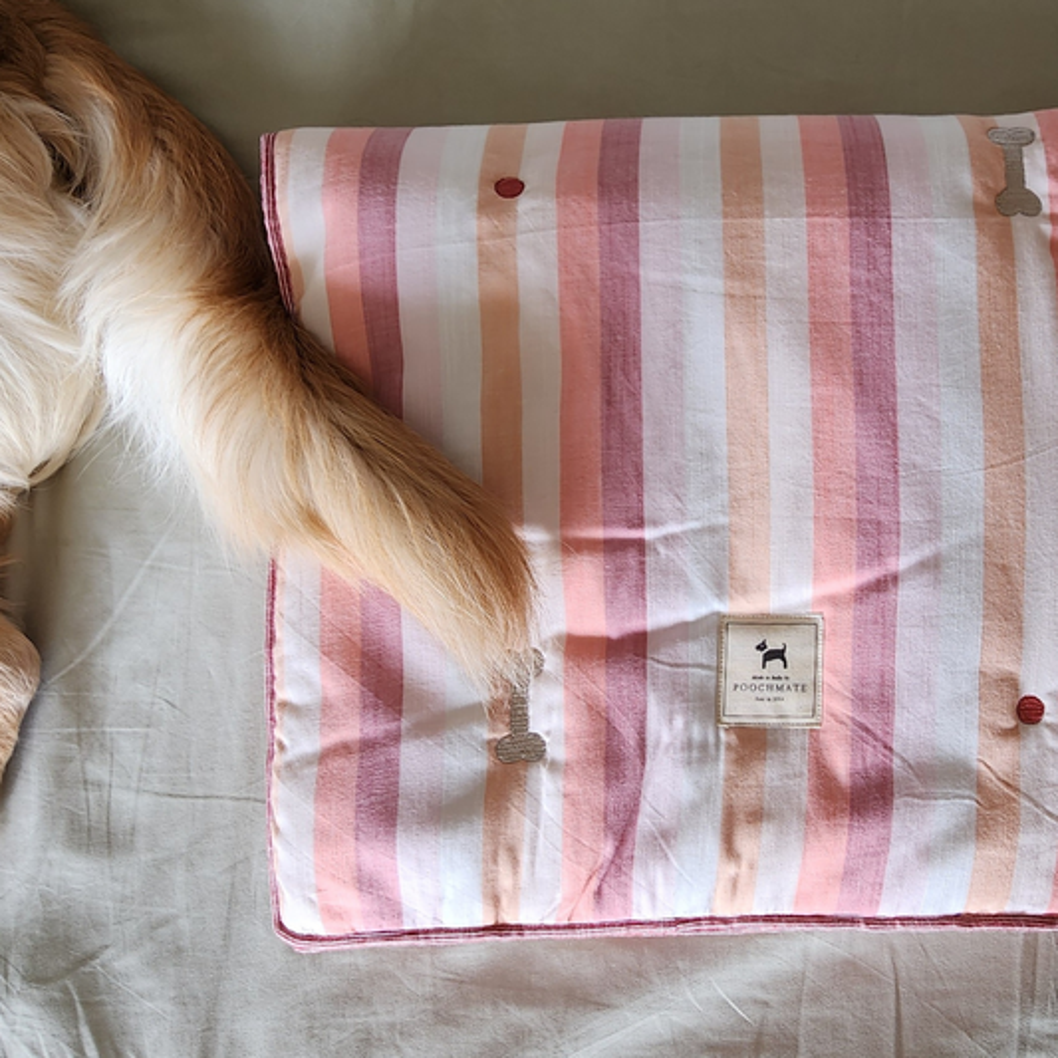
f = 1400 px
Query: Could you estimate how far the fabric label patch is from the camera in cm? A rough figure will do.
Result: about 75 cm
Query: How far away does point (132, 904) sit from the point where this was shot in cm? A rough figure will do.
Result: about 81 cm
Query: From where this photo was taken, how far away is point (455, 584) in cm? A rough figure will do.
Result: about 72 cm
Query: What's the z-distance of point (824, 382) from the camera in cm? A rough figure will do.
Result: about 74 cm
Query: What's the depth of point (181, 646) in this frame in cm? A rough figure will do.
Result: about 82 cm
